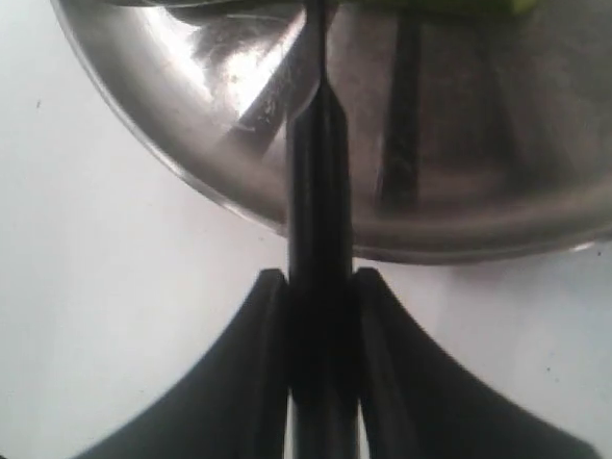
which one is more distant the knife at <320, 203> or the spot at <110, 158> The spot at <110, 158>
Guess how far the spot at <427, 79> is from the lens. Answer in meters. About 0.158 meters
From this vantage point, how far off is the spot at <496, 249> in meters? About 0.157 meters
Measure how far the knife at <320, 203> and the spot at <105, 27> are from each other. Answer in meters. About 0.130 meters
Determine the distance from the spot at <427, 79> to the spot at <110, 158>. Answer in meters. About 0.127 meters
Estimate how far the spot at <370, 206> lies from the spot at <496, 249> in the physical scene. Answer in meters. About 0.041 meters
Which of the spot at <582, 231> or the spot at <105, 27> is the shorter distance from the camera? The spot at <582, 231>
What depth does the camera see the spot at <370, 206> at in meters? About 0.168 meters
